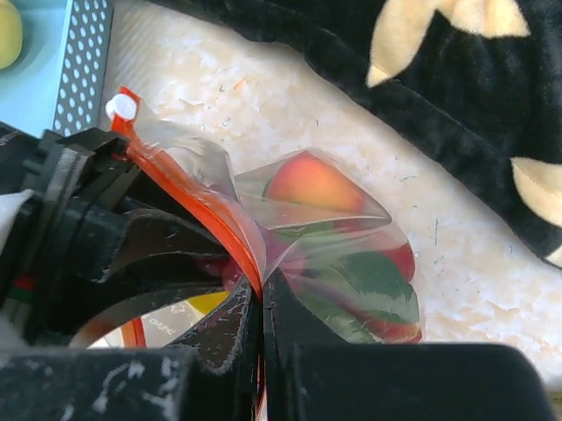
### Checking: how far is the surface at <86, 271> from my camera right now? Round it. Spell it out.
Five inches.

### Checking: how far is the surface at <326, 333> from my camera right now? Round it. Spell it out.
Three inches.

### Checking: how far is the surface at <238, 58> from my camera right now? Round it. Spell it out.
Seventeen inches.

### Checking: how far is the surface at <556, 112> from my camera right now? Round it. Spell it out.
Ten inches.

